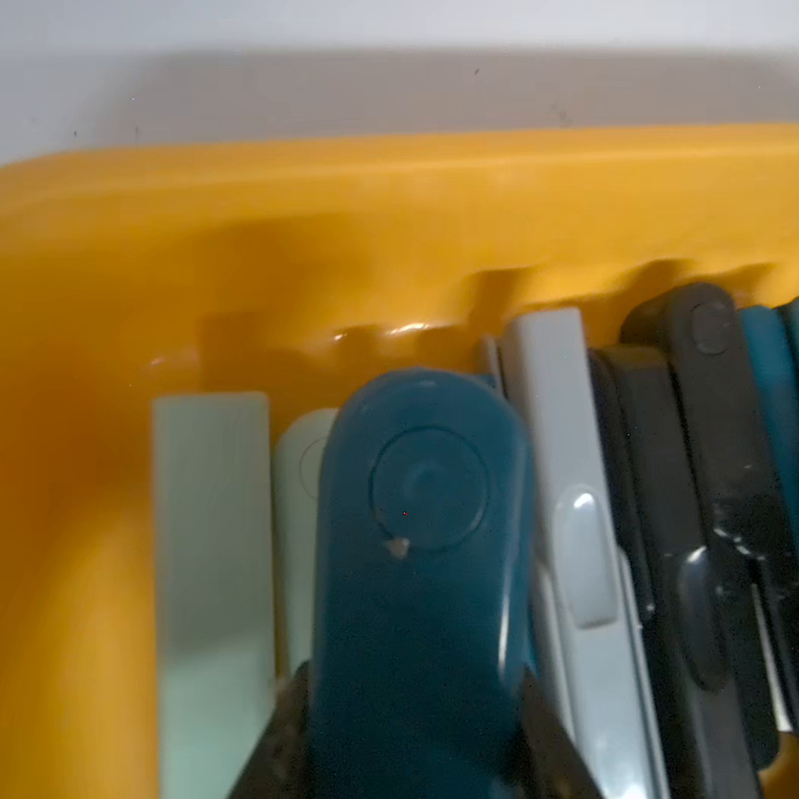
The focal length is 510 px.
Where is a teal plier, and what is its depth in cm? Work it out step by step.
Pixel: (418, 549)
Edges: (315, 614), (528, 617)
Span in the image = sqrt((528 - 315)^2 + (617 - 614)^2) = 213 px
Physical span: about 3.3 cm
Distance from the camera = focal length * physical span / span in the image = 510 * 3.3 / 213 = 7.9 cm
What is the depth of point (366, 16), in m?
0.19
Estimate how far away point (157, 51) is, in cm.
17.0
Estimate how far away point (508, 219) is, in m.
0.13
